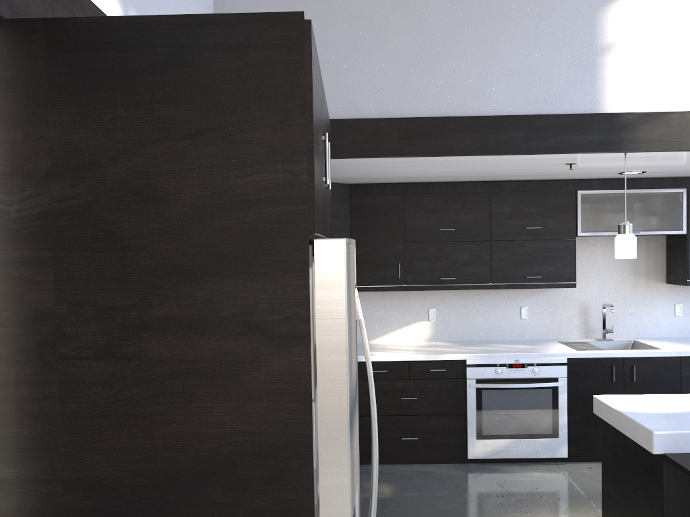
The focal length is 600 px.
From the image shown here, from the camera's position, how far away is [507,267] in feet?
16.5

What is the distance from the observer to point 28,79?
1.12 m

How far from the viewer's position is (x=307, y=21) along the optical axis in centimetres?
111

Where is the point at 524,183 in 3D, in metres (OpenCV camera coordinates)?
(1.50, -0.71, 4.99)

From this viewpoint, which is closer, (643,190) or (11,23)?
(11,23)

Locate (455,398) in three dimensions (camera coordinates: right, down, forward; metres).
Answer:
(0.88, 1.03, 4.73)

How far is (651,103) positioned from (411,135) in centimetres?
121

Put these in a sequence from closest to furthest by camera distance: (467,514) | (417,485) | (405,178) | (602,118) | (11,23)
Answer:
1. (11,23)
2. (602,118)
3. (467,514)
4. (417,485)
5. (405,178)

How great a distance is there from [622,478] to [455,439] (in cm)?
197

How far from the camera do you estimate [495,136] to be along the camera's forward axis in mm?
2985

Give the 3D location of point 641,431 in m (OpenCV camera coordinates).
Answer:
(1.28, 0.71, 2.58)

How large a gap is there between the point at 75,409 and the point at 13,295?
0.25 metres

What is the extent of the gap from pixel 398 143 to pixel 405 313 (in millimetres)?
2615

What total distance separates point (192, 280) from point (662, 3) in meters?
2.95

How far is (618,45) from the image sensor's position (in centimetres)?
299

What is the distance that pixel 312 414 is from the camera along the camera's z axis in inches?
44.5

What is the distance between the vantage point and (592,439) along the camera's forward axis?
4722mm

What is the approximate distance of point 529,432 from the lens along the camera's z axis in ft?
15.4

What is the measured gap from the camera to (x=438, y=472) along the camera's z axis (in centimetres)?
459

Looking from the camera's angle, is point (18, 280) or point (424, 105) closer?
point (18, 280)

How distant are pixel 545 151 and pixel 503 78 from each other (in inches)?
16.7

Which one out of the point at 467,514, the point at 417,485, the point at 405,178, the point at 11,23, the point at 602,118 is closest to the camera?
the point at 11,23

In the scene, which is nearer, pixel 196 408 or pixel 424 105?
pixel 196 408
